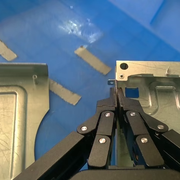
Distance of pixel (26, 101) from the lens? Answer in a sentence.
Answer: Seen from the camera, pixel (26, 101) lies at a depth of 200mm.
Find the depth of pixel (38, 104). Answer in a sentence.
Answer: Pixel (38, 104) is at a depth of 201mm.
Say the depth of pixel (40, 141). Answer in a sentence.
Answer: From the viewpoint of this photo, pixel (40, 141) is 189mm away.
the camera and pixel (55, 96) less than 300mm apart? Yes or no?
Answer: yes
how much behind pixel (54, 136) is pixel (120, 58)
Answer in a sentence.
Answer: How much farther pixel (120, 58) is than pixel (54, 136) from the camera: 62mm.
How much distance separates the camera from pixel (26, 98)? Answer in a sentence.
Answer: Seen from the camera, pixel (26, 98) lies at a depth of 202mm.
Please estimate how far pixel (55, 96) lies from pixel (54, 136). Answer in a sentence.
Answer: Measured in 3D, the distance from pixel (55, 96) to pixel (54, 136) is 49mm.
